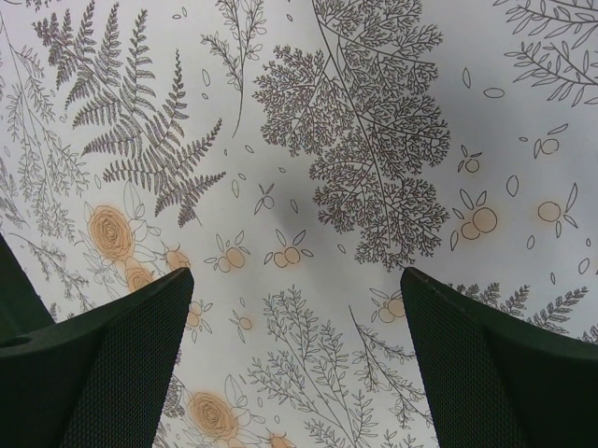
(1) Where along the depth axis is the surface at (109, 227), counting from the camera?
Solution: Its depth is about 248 millimeters.
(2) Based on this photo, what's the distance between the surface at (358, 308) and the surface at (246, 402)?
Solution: I get 112 millimeters.
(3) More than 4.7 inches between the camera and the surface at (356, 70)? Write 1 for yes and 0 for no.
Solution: 1
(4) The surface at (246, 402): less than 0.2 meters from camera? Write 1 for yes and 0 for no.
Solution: 0
